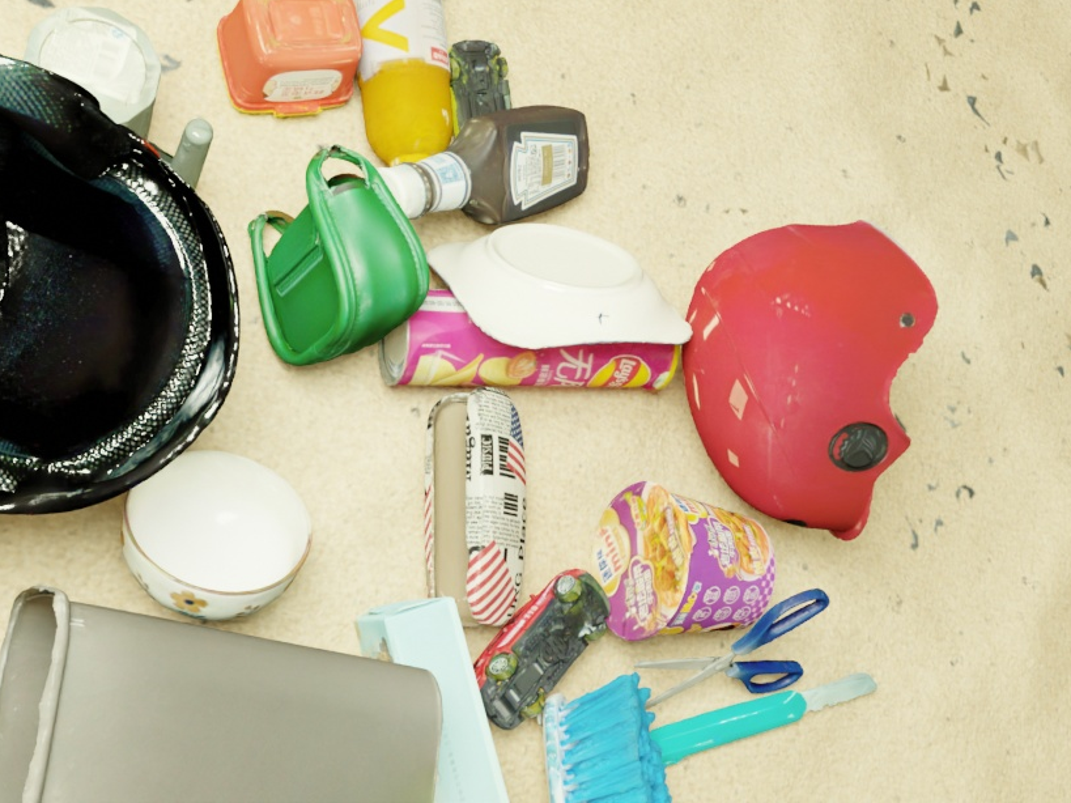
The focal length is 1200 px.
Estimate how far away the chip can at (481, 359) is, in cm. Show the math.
Edge pixels: (380, 344), (681, 350)
Real size across the view ≈ 21.7 cm
Size in pixels = √((681 - 380)² + (350 - 344)²) = 301 px
Depth = focal length · real size / size in pixels = 1200 · 21.7 / 301 = 86.5 cm
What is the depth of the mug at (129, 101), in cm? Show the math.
Edge pixels: (35, 25), (206, 157)
Real size across the view ≈ 13.8 cm
Size in pixels = √((206 - 35)² + (157 - 25)²) = 216 px
Depth = focal length · real size / size in pixels = 1200 · 13.8 / 216 = 76.7 cm
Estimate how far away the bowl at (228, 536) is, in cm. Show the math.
Edge pixels: (122, 535), (310, 535)
Real size across the view ≈ 11.6 cm
Size in pixels = 310 - 122 = 188 px
Depth = focal length · real size / size in pixels = 1200 · 11.6 / 188 = 74.0 cm
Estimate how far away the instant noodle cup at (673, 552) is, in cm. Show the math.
Edge pixels: (595, 561), (775, 561)
Real size across the view ≈ 12.9 cm
Size in pixels = 775 - 595 = 180 px
Depth = focal length · real size / size in pixels = 1200 · 12.9 / 180 = 86.0 cm
